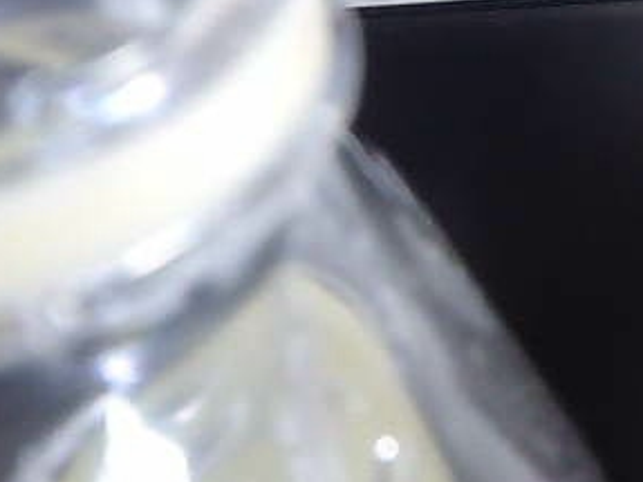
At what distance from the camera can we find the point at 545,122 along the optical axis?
214mm

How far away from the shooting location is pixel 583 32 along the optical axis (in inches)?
8.37

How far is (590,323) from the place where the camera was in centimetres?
21.4

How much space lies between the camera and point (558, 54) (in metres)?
0.213

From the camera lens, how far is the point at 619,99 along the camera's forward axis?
0.212 meters

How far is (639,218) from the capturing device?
21.2cm

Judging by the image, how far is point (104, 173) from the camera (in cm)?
26.5

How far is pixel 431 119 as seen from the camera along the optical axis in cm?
21.9

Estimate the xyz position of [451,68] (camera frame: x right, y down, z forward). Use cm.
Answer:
(2.8, -3.7, 21.8)

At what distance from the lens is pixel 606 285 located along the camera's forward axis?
0.214 m
